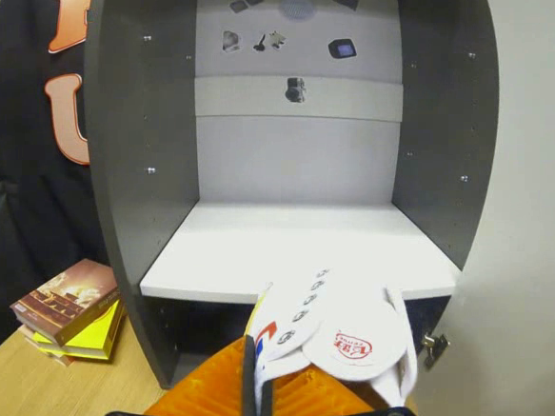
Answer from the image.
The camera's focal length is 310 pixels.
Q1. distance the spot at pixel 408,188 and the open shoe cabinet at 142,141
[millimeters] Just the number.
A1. 382

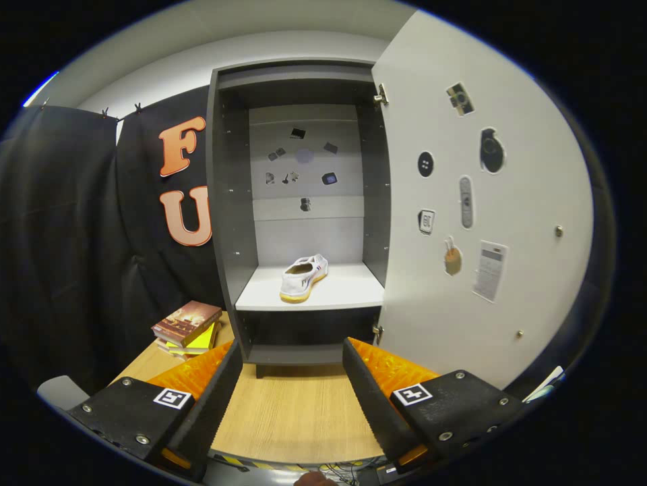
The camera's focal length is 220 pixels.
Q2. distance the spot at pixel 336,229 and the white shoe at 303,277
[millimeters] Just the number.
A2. 272

